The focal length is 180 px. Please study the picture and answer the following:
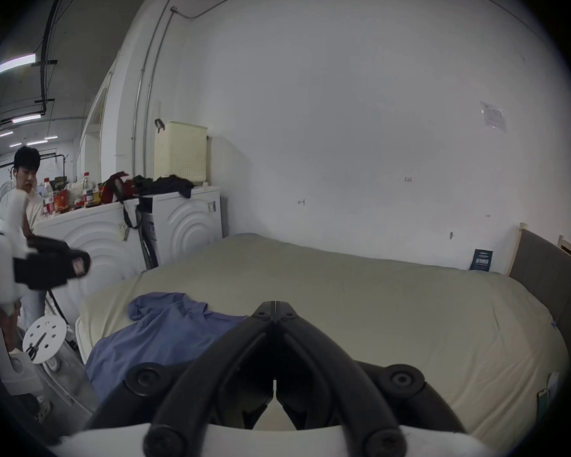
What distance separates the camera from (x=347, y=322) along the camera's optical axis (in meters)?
0.510

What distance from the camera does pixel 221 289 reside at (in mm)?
655

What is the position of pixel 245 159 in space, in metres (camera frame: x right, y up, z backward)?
(-0.293, 0.506, -1.283)

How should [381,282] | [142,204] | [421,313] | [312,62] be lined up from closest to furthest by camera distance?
[421,313], [381,282], [142,204], [312,62]

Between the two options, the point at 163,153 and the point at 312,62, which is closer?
the point at 312,62

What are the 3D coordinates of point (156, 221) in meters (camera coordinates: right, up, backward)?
(-0.691, 0.034, -0.839)

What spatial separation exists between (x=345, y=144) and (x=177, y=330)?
3.863 feet

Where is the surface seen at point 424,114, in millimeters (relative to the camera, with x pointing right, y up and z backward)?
(809, 639, -728)

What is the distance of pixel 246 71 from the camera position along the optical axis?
108.6 cm

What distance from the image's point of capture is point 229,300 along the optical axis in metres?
0.597

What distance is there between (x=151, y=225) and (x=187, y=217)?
24.4cm

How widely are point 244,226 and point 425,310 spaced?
4.211 ft

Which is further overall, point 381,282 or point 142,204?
point 142,204

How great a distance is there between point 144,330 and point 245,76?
1.661 metres

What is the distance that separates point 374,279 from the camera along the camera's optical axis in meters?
0.757

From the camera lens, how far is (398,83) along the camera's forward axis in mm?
731

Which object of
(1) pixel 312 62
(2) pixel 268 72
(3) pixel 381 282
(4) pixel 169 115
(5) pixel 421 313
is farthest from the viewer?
(4) pixel 169 115

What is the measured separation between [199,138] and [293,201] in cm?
89.0

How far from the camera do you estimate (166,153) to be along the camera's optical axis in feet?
3.405

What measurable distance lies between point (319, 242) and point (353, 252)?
22.8cm

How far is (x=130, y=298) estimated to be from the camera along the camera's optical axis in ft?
1.642

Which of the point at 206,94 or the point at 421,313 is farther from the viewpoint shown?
the point at 206,94

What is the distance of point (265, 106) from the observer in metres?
1.111
